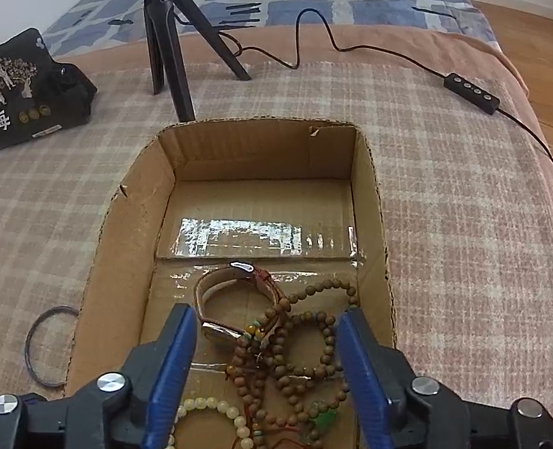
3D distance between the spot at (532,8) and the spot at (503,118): 60.1 inches.
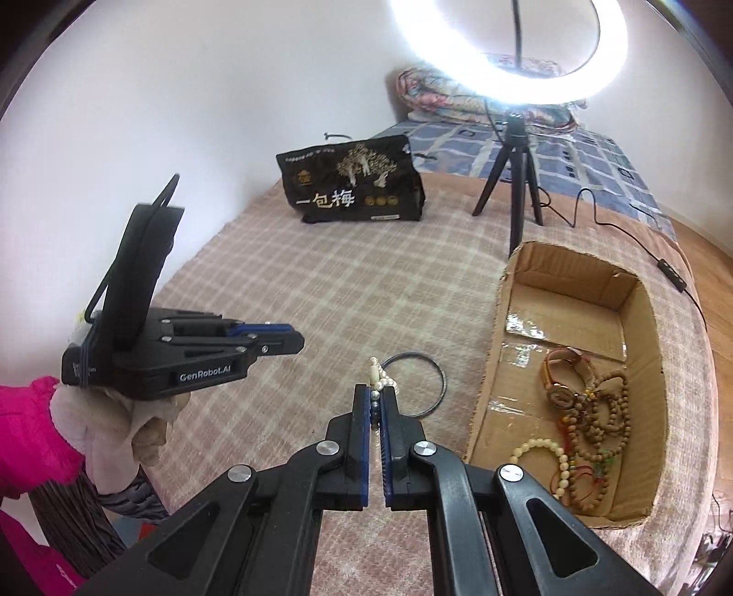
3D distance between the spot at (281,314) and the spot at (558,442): 13.7 inches.
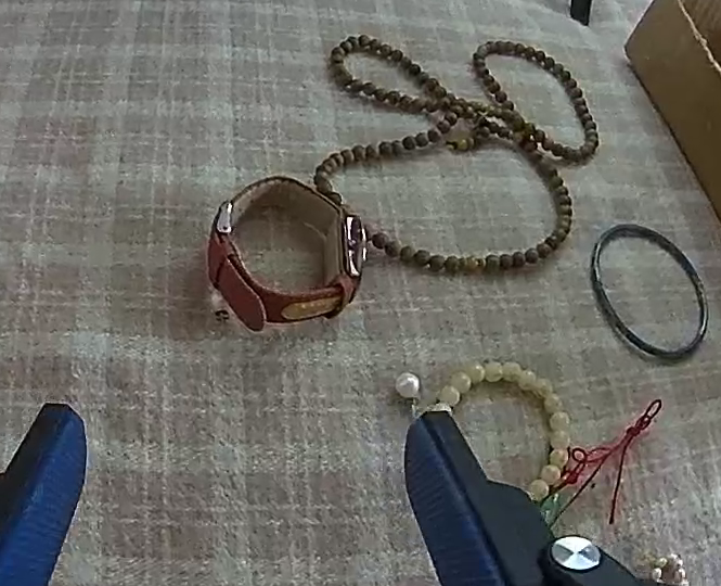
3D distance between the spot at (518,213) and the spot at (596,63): 6.1 inches.
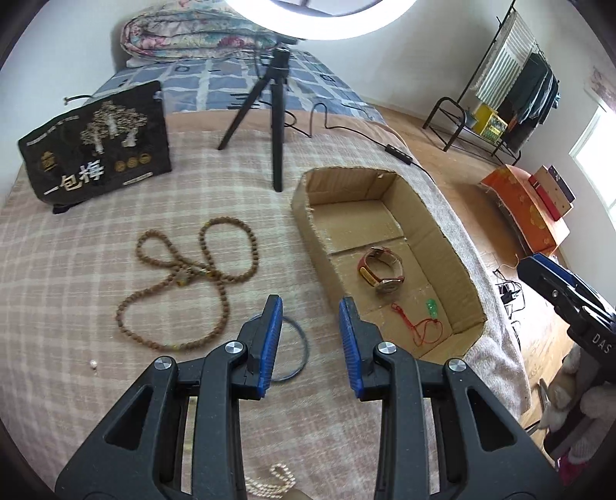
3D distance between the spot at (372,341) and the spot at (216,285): 7.7 inches.
